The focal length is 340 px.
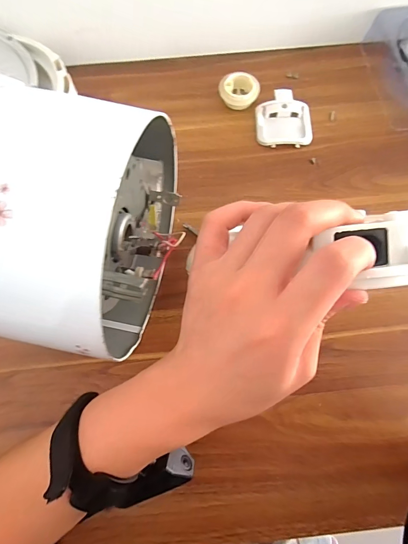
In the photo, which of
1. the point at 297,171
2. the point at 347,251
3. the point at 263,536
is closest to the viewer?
the point at 347,251

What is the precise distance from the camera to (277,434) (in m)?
0.339

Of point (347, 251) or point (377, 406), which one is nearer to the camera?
point (347, 251)

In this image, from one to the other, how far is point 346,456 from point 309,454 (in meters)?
0.036

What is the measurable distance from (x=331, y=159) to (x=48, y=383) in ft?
1.417

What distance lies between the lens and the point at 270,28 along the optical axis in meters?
0.526

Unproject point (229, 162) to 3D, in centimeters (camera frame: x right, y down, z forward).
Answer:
(3.4, -14.3, 44.6)

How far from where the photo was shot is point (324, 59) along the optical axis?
51.0 cm

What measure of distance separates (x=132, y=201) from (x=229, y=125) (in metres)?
0.232

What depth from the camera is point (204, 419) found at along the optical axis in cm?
20.9

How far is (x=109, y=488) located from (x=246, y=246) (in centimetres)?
18.6

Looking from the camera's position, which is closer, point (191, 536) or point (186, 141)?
point (191, 536)

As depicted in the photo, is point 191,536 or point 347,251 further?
point 191,536

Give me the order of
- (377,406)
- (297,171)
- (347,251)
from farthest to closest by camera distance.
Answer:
(297,171), (377,406), (347,251)

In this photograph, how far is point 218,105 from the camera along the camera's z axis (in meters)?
0.481

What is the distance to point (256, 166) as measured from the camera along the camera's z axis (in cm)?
44.5

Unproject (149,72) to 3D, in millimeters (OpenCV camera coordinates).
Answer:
(-79, -289, 494)

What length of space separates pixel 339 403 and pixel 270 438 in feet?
0.256

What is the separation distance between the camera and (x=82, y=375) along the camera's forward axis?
359 millimetres

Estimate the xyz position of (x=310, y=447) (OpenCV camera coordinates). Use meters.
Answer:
(0.105, 0.172, 0.335)

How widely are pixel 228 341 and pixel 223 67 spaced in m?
0.476

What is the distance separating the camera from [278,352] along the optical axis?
16.3cm

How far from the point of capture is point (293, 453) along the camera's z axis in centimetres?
33.3
